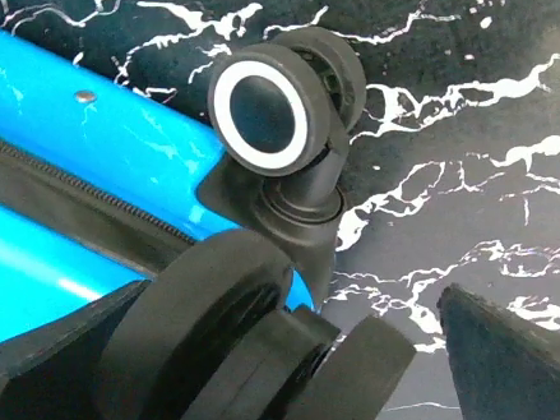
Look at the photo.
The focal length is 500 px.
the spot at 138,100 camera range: 10.3 in
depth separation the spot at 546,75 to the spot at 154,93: 2.9 in
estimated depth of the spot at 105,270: 6.7 in
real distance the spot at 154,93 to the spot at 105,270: 5.6 in
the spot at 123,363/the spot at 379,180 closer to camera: The spot at 123,363
